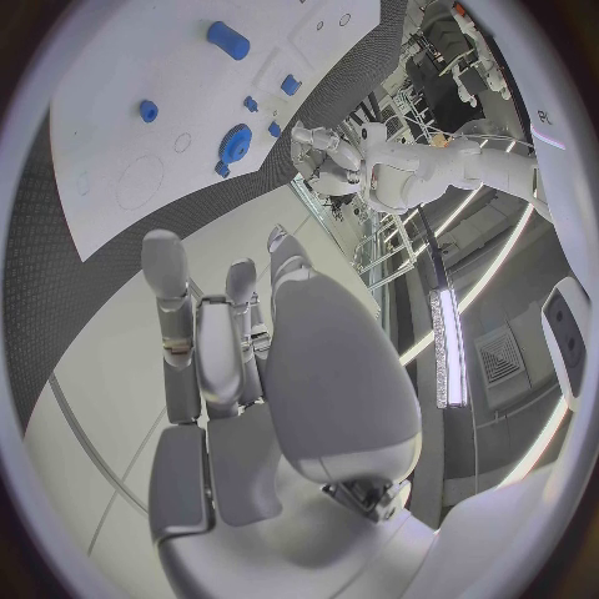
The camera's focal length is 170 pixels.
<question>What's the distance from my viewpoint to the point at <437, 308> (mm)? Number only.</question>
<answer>522</answer>
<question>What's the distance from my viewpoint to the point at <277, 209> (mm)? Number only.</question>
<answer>1095</answer>
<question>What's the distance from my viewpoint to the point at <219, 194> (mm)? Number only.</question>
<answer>344</answer>
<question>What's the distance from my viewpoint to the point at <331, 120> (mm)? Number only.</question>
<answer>442</answer>
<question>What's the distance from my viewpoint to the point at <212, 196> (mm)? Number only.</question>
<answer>329</answer>
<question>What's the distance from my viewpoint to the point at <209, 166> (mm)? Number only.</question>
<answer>231</answer>
